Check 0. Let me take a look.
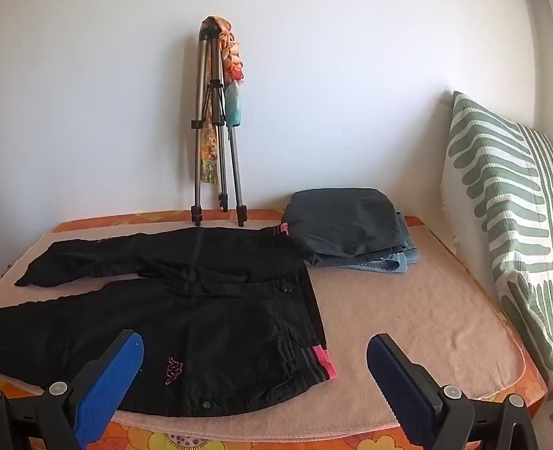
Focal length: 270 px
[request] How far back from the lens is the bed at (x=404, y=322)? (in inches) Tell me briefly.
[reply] Somewhere near 15.9 inches.
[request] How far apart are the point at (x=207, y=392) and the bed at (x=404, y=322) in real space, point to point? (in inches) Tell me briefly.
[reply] Approximately 13.1 inches.
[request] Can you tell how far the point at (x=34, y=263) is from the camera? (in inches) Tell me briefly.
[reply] I'd estimate 17.6 inches.
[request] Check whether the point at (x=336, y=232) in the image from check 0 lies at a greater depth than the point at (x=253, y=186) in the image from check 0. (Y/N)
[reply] N
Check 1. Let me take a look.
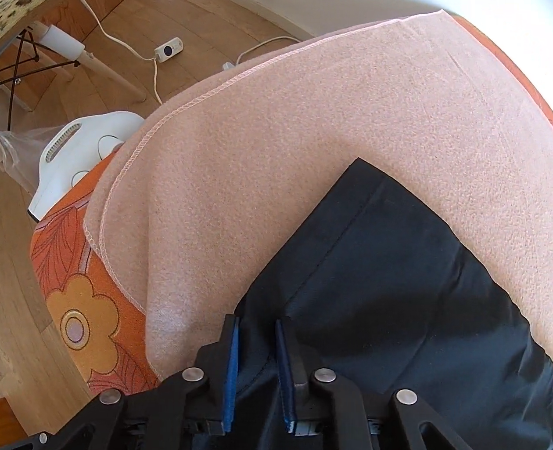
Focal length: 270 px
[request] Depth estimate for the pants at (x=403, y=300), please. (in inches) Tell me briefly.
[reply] 4.9 inches or so.
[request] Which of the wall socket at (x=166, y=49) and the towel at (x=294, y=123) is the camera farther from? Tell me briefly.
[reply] The wall socket is farther.
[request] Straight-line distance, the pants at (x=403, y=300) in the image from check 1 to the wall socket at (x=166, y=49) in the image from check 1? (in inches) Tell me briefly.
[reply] About 29.0 inches.
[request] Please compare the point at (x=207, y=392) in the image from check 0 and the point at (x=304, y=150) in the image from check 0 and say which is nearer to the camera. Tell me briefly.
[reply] The point at (x=207, y=392) in the image from check 0 is closest.
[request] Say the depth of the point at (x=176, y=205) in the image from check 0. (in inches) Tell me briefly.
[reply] It's about 29.8 inches away.
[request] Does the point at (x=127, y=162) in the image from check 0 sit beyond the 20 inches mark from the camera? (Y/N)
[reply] Y
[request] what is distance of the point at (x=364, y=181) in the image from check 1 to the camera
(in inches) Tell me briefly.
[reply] The depth is 5.5 inches.
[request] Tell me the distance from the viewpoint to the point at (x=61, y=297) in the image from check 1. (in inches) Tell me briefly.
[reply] The camera is 4.7 inches from the point at (x=61, y=297) in the image from check 1.
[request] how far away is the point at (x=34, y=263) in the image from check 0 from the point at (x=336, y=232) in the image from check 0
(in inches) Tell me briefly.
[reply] ~27.7 inches
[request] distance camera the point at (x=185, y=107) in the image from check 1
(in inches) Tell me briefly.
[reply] 6.0 inches, roughly.
